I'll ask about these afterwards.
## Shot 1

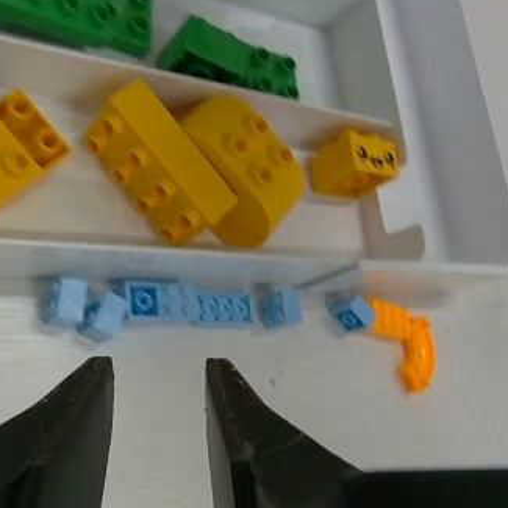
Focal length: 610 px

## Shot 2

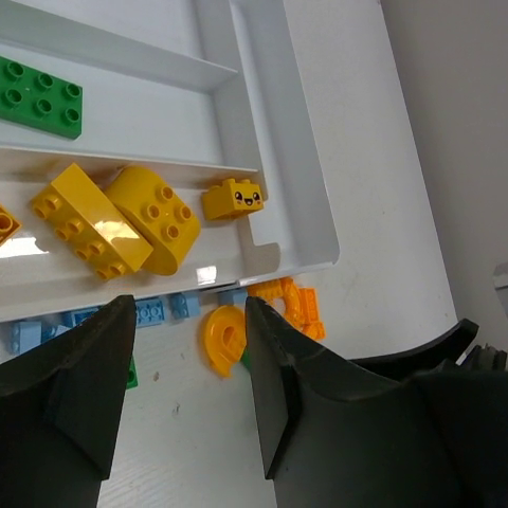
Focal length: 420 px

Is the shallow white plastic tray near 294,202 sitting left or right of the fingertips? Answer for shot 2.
Right.
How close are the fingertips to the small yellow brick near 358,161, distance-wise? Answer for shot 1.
approx 19.2 cm
